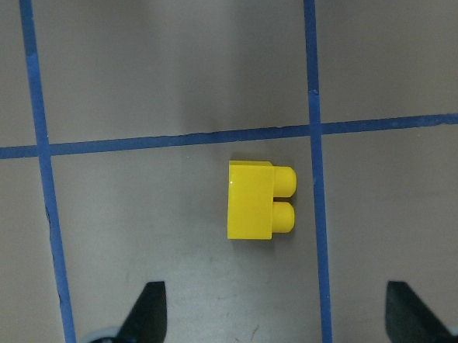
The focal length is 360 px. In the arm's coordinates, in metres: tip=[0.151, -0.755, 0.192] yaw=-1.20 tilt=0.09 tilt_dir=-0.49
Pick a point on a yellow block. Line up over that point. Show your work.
Yellow block: at (256, 216)
Going straight down, the gripper lands at: (255, 217)
Error right in the picture ≈ 0.000 m
Error up in the picture ≈ 0.001 m
Picture right, in the arm's axes = (cos(yaw), sin(yaw)) = (cos(-1.20), sin(-1.20)) = (0.362, -0.932)
Picture up, in the arm's axes = (-sin(yaw), cos(yaw)) = (0.932, 0.362)
Move = error right × picture right + error up × picture up = 0.000 × (0.362, -0.932) + 0.001 × (0.932, 0.362) = (0.001, 0.000) m
Target = tip + move = (0.151, -0.755) + (0.001, 0.000) = (0.152, -0.755) m
Length of the move = √(0.001² + 0.000²) = 0.001 m
Lined up already (within 0.02 m)? 0.001 < 0.02, so yes
